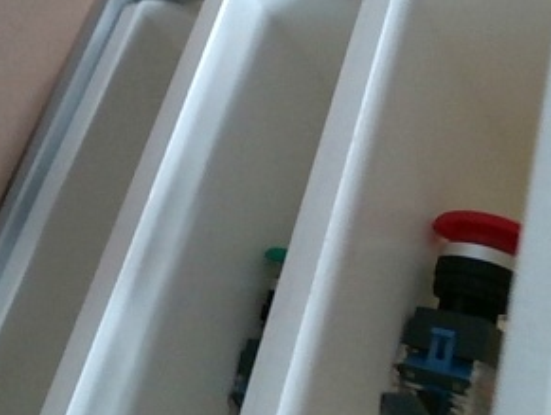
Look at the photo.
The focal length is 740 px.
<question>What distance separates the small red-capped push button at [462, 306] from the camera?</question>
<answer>11.2 in</answer>
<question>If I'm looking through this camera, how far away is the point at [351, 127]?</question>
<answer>9.3 in</answer>
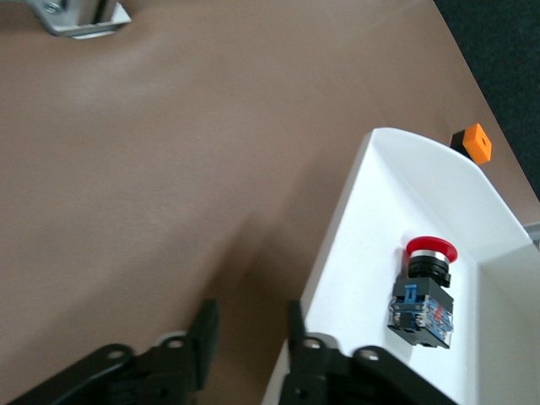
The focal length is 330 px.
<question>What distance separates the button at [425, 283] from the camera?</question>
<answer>9.4 in</answer>
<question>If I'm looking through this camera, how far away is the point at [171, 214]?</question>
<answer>12.4 in</answer>
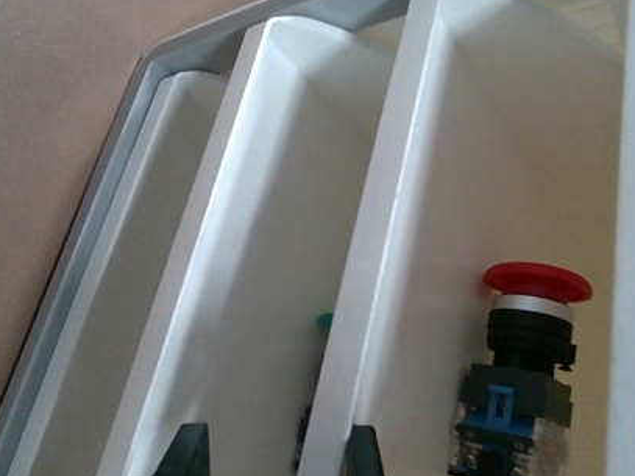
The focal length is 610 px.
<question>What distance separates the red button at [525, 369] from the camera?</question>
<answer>8.6 in</answer>
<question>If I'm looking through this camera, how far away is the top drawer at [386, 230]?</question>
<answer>6.8 in</answer>
